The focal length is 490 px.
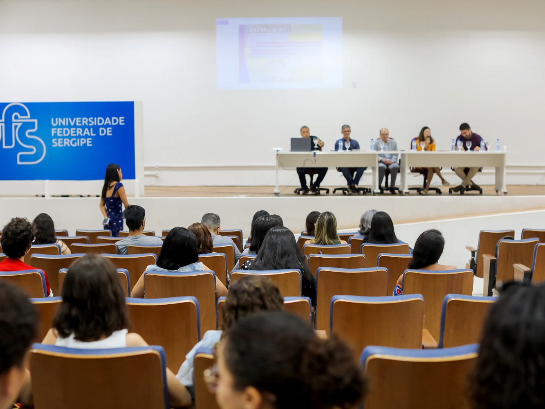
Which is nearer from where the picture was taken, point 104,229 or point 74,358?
point 74,358

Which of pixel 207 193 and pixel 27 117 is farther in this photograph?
pixel 207 193

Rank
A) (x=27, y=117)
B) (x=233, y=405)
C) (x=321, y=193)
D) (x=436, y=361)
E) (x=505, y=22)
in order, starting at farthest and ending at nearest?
(x=505, y=22) → (x=321, y=193) → (x=27, y=117) → (x=436, y=361) → (x=233, y=405)

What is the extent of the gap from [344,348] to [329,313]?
77.2 inches

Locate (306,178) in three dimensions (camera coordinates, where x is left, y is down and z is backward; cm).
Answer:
(-75, -56, -1068)

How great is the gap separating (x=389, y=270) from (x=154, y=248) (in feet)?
5.93

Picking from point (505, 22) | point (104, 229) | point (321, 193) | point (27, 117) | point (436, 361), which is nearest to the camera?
point (436, 361)

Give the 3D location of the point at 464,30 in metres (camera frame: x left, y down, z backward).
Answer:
(-4.13, -3.75, -10.53)

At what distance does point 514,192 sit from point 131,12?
854 centimetres

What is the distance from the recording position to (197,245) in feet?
11.1

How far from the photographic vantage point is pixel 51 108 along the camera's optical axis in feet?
23.5

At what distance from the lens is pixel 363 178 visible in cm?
1074

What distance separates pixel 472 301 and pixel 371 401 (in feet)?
2.77

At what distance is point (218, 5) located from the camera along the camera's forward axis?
1044 cm

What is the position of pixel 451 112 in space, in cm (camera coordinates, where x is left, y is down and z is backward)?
(-388, -199, -1062)

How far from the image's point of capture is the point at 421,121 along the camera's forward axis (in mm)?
10634

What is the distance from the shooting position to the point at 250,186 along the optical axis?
10789mm

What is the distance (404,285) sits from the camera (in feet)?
9.12

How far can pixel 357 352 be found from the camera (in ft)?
7.13

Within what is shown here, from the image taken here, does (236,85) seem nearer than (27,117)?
No

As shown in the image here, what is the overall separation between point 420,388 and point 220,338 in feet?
2.10

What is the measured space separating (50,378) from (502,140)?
36.0 feet

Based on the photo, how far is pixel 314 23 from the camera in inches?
411
